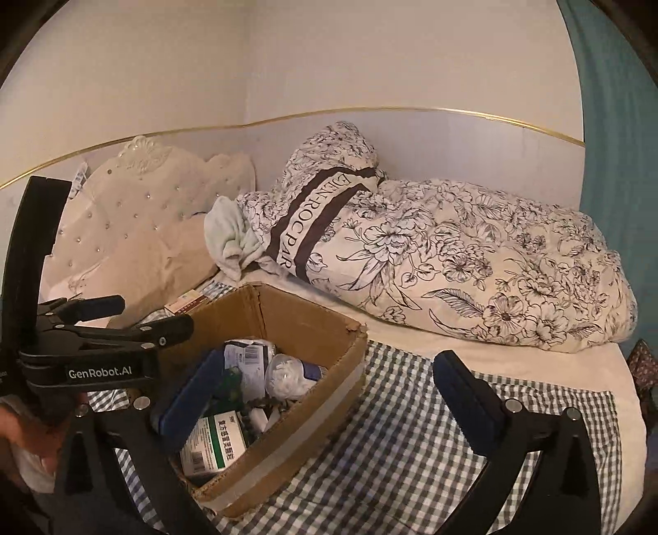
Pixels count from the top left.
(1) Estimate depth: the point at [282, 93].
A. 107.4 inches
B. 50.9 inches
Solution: B. 50.9 inches
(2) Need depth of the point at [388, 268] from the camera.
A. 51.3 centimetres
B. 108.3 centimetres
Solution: A. 51.3 centimetres
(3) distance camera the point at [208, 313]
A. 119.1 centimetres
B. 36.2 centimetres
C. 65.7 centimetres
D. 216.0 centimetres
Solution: B. 36.2 centimetres
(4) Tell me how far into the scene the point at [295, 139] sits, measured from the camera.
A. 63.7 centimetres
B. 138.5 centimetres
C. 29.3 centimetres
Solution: B. 138.5 centimetres
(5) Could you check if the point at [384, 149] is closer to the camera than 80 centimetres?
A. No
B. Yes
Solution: A. No
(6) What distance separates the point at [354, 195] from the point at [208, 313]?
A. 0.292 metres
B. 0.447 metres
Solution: B. 0.447 metres
